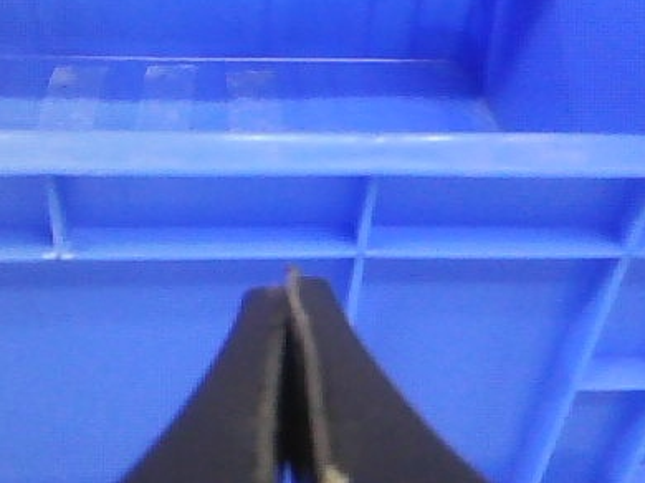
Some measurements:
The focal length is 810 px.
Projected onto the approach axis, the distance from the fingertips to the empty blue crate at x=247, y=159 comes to 0.055 m.
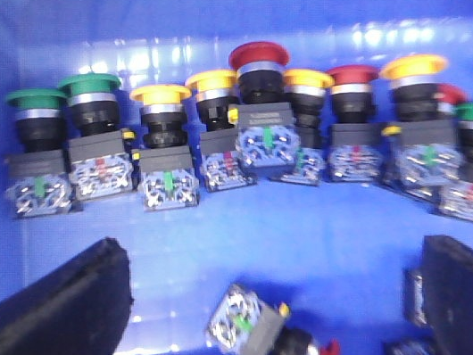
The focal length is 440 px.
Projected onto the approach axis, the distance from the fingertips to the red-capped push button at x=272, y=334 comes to 0.112 m.
